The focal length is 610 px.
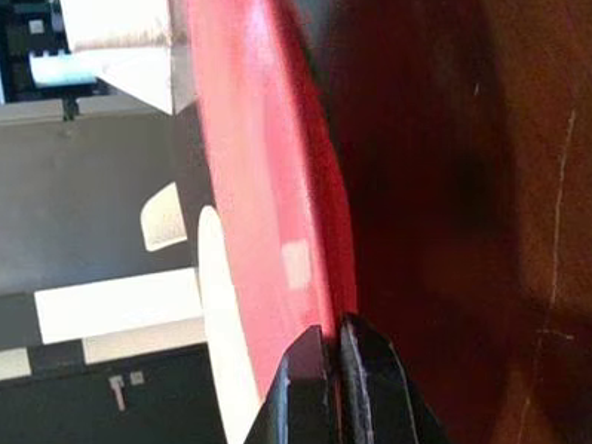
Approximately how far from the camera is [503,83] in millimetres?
118

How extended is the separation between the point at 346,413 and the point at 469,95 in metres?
0.077

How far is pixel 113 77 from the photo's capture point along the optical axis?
0.601m

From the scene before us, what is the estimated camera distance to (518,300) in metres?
0.119

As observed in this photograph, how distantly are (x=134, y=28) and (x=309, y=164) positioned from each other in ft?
1.670

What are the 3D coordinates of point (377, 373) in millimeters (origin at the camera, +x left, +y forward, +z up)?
(-11, 83, -21)

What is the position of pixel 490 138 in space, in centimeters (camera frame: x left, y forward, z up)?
(-3.9, 12.3, 1.7)

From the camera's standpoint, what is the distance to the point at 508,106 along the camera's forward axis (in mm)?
117

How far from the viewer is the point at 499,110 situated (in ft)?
0.395

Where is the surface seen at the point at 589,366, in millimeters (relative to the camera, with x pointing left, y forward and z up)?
(-51, 104, -25)

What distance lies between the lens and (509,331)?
12.3 centimetres

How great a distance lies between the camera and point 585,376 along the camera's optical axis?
0.105 m

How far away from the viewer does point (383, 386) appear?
0.081m

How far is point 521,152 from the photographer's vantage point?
0.115 metres

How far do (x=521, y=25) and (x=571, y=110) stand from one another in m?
0.021
